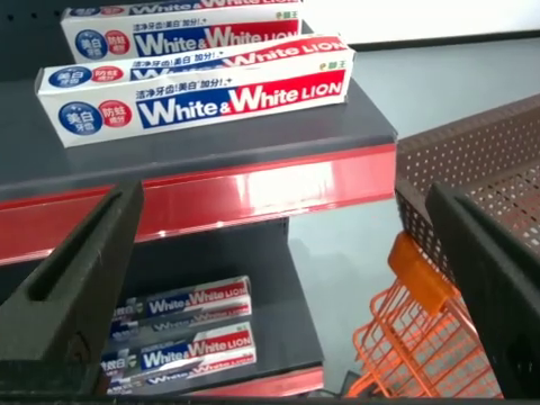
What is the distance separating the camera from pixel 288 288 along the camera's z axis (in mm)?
681

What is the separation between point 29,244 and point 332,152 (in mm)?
215

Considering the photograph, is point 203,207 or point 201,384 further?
point 201,384

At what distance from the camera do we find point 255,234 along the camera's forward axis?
74.6 centimetres

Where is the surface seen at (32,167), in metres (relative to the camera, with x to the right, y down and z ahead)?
(-0.161, -0.024, 0.244)

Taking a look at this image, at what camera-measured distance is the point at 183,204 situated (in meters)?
0.252

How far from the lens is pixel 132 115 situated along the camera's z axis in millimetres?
259

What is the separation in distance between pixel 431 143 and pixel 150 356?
1.580 ft

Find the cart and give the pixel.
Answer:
(533, 158)

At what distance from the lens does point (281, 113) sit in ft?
0.956

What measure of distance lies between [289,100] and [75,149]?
0.162 metres

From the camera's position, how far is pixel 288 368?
598 millimetres

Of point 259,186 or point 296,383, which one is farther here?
point 296,383

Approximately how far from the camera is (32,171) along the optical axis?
0.241 metres

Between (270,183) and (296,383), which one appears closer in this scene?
(270,183)

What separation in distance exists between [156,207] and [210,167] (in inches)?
1.79

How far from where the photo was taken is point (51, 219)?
0.779 feet

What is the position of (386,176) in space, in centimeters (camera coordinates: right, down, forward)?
(8.6, -1.9, 27.6)
